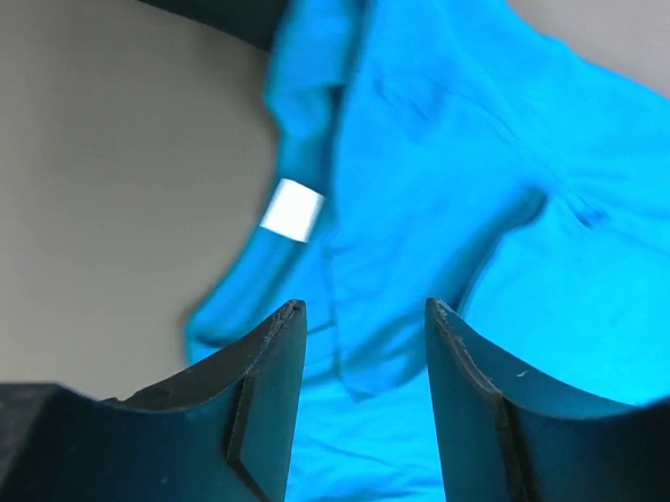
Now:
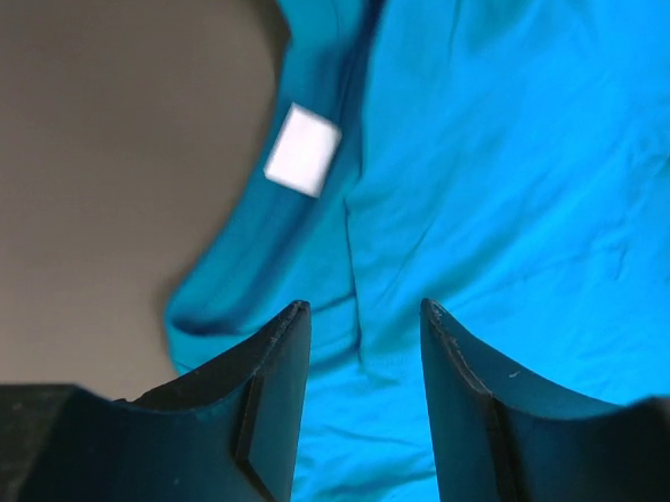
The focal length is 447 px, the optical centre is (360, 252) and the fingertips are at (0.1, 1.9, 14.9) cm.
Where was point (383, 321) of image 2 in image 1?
[358, 345]
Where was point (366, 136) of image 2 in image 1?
[337, 197]
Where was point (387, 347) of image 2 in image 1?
[362, 367]
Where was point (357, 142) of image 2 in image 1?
[331, 202]
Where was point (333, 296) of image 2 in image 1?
[318, 323]
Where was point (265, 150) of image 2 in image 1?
[263, 209]
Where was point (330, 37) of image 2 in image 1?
[310, 134]
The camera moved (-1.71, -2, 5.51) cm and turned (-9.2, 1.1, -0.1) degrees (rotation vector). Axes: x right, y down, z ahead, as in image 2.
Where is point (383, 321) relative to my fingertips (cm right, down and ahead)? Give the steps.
Same point in image 1: (358, 345)
Lens distortion: small
Without the rotation = (358, 345) rotated by (9.2, -1.1, 0.1) degrees = (349, 272)
Parallax in y = 272 - 321 = -49 px
Pixels from centre = 272 - 252 = 20 px
Depth = (focal length * move down - pixels from centre * move ahead) / parallax = (447 * (-2) - 20 * 5.51) / (-49) = (-894 - 110.2) / (-49) = -1004.2 / (-49) = 20.5 cm
Right of the camera = (x - centre x) * depth / focal length = (383 - 360) * 20.5 / 447 = 1.1 cm
Down from the camera = (y - centre y) * depth / focal length = (321 - 252) * 20.5 / 447 = 3.2 cm
From the fingertips = (right, down, depth) - fingertips = (1.1, 3.2, 20.5) - (0.1, 1.9, 14.9) = (1.0, 1.3, 5.6) cm
Between the fingers? no
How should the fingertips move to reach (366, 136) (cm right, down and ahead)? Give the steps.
Same point in image 1: (337, 197)
Lens distortion: small
Without the rotation = (337, 197) rotated by (9.2, -1.1, 0.1) degrees = (328, 122)
Parallax in x = 328 - 366 = -38 px
Pixels from centre = 328 - 360 = -32 px
Depth = (focal length * move right - pixels from centre * move ahead) / parallax = (447 * (-1.71) - (-32) * 5.51) / (-38) = (-764.37 - (-176.32)) / (-38) = -588.05 / (-38) = 15.5 cm
Right of the camera = (x - centre x) * depth / focal length = (366 - 360) * 15.5 / 447 = 0.2 cm
Down from the camera = (y - centre y) * depth / focal length = (136 - 252) * 15.5 / 447 = -4.0 cm
From the fingertips = (right, down, depth) - fingertips = (0.2, -4.0, 15.5) - (0.1, 1.9, 14.9) = (0.1, -5.9, 0.6) cm
Between the fingers? no
